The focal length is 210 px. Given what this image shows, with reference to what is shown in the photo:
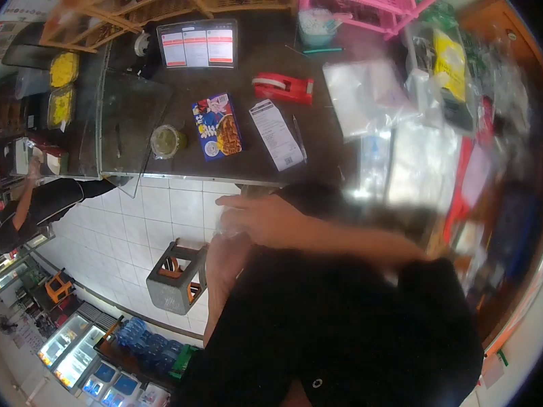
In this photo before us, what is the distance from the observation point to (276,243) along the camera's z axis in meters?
0.357

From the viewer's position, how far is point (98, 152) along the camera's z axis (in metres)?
0.620

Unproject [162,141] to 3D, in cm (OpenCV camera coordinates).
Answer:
(-30.4, -17.6, 51.3)

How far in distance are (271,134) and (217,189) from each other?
107.4 centimetres

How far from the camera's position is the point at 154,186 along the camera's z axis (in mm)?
1516

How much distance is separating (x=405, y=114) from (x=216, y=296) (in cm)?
65.8

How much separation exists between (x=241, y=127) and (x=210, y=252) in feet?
1.201

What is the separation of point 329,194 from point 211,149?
1.209 ft

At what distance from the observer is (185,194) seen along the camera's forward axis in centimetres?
154.4

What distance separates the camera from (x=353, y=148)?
1.862 ft

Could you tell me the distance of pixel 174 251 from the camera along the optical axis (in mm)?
1629

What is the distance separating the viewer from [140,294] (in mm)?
1839

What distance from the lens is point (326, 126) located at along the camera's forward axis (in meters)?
0.561

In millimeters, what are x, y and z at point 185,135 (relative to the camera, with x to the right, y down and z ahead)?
(-272, -220, 604)

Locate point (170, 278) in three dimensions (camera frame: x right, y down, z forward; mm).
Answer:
(-698, 529, 1276)

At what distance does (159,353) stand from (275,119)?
288.0cm

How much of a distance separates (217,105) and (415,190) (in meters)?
0.660

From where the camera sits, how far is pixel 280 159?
0.574 metres
